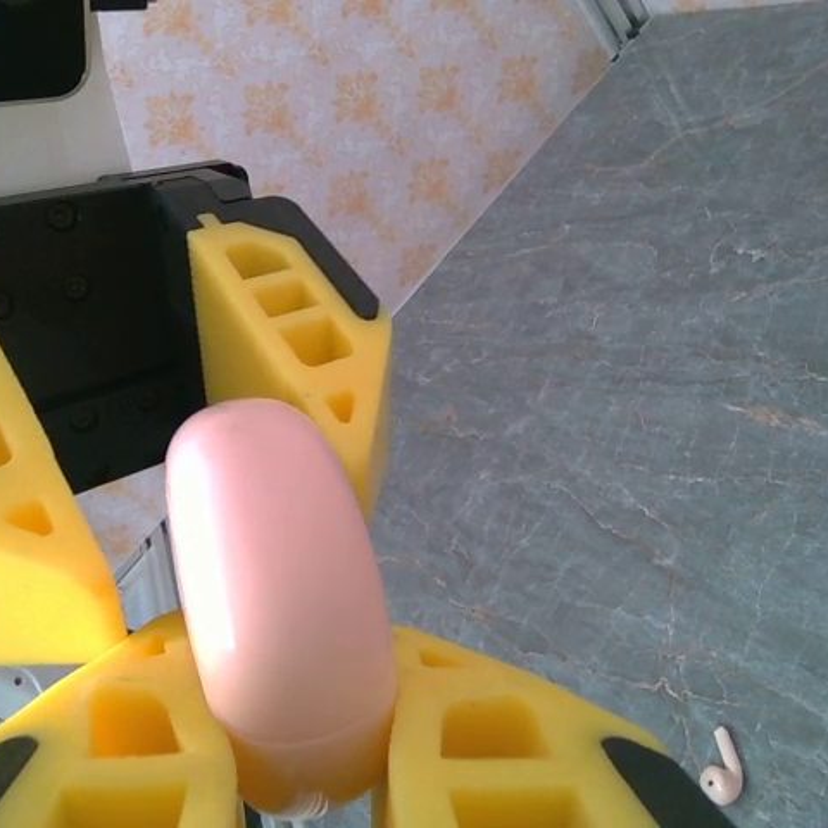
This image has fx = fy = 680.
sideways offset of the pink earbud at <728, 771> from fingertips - right by 19 cm
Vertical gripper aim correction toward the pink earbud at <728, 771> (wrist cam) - down
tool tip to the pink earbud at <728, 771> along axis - 13 cm
